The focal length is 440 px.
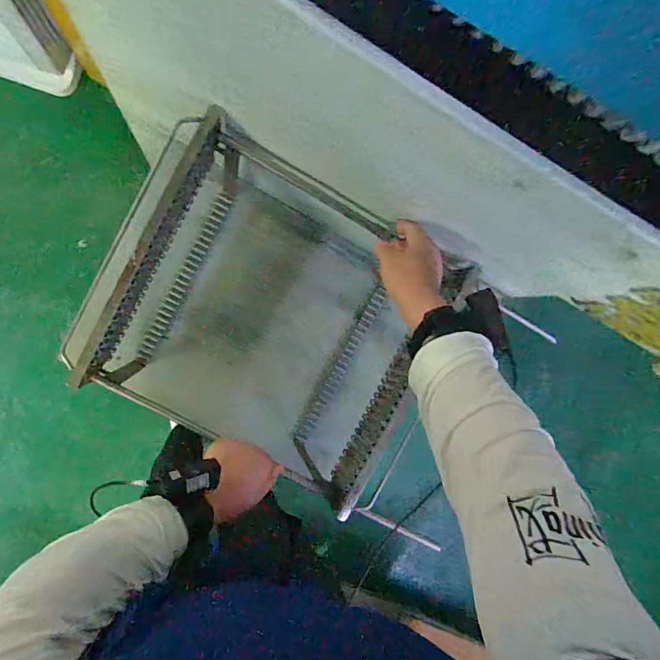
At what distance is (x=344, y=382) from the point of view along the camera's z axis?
2.859ft

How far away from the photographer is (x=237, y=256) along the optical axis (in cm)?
82.2

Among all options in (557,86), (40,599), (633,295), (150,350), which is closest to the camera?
(40,599)

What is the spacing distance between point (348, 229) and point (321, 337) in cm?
21.1

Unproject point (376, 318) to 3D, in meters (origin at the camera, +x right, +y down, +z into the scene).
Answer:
(0.084, -0.020, 0.859)

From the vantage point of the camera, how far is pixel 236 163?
2.510ft

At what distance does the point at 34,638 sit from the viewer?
266 millimetres

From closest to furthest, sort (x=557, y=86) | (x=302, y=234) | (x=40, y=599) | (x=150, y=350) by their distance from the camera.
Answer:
(x=40, y=599)
(x=557, y=86)
(x=150, y=350)
(x=302, y=234)

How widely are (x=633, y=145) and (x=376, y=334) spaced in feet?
1.614

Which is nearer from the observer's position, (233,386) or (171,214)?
(171,214)

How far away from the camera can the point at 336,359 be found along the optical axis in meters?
0.874

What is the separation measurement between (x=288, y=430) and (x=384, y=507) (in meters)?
0.282

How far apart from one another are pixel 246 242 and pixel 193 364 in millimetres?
255

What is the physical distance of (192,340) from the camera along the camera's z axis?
0.806 m

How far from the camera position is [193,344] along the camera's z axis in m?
0.807

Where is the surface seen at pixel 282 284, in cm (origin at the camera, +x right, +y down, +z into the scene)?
(-9.6, -9.0, 85.7)

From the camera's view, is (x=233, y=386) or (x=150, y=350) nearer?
(x=150, y=350)

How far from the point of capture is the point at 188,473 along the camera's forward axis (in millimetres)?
448

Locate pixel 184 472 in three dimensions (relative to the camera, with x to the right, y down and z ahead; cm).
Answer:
(-15.8, 15.4, 44.6)

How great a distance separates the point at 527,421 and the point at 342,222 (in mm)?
532

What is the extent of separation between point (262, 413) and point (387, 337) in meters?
0.287

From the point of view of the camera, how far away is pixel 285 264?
850 mm
